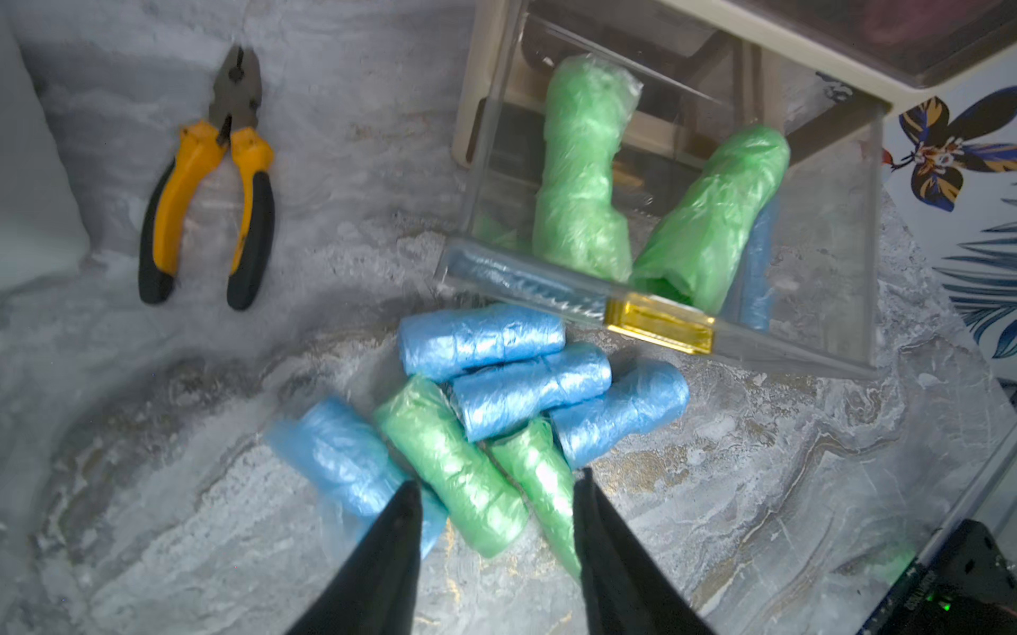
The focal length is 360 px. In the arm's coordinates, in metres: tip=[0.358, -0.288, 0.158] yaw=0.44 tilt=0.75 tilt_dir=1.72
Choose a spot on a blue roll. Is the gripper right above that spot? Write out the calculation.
Blue roll: pixel (503, 395)
Where the gripper would land: (448, 444)
Offset right in the image ≈ 0.031 m
Offset up in the image ≈ 0.025 m
Image right, in the arm's axes = (cos(yaw), sin(yaw)) = (cos(0.44), sin(0.44)) = (0.905, 0.426)
Image up, in the arm's axes = (-sin(yaw), cos(yaw)) = (-0.426, 0.905)
Move = offset right × image right + offset up × image up = 0.031 × (0.905, 0.426) + 0.025 × (-0.426, 0.905) = (0.017, 0.036) m
Goal = tip + move = (0.358, -0.288) + (0.017, 0.036) = (0.375, -0.252) m
Length of the move = √(0.017² + 0.036²) = 0.040 m
Lined up (within 0.02 m)? 0.040 ≥ 0.02, so no
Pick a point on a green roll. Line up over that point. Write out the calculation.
Green roll: pixel (489, 512)
Where the gripper would land: (448, 444)
Offset right in the image ≈ 0.024 m
Offset up in the image ≈ -0.036 m
Image right, in the arm's axes = (cos(yaw), sin(yaw)) = (cos(0.44), sin(0.44)) = (0.905, 0.426)
Image up, in the arm's axes = (-sin(yaw), cos(yaw)) = (-0.426, 0.905)
Move = offset right × image right + offset up × image up = 0.024 × (0.905, 0.426) + (-0.036) × (-0.426, 0.905) = (0.037, -0.022) m
Goal = tip + move = (0.358, -0.288) + (0.037, -0.022) = (0.395, -0.310) m
Length of the move = √(0.037² + (-0.022)²) = 0.043 m
Lined up before moving (within 0.02 m)? 0.043 ≥ 0.02, so no
